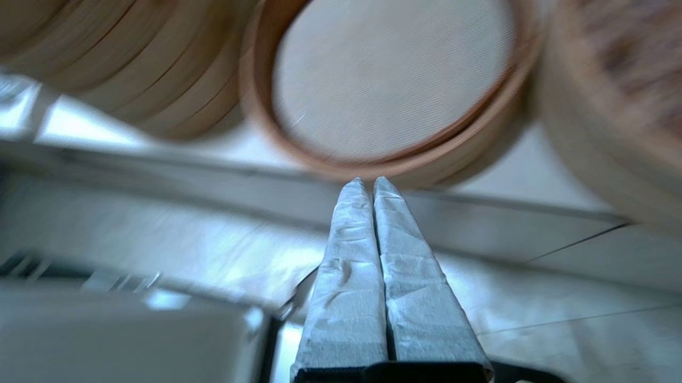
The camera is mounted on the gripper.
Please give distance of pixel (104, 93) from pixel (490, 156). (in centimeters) Around 38.2 cm.
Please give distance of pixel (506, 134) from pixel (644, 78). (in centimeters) Around 11.9 cm.
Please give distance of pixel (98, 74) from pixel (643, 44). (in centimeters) Around 42.3 cm.
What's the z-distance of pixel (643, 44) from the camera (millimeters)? 208 mm.
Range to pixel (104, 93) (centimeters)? 33.4 cm or so.
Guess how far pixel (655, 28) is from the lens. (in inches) 8.2 in.
